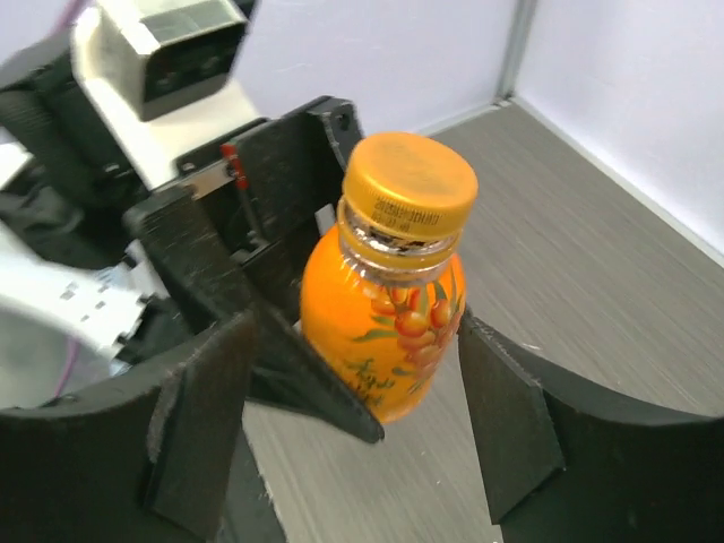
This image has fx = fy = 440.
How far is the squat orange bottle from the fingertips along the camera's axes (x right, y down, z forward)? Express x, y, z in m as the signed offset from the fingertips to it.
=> (0.009, -0.014, -0.011)
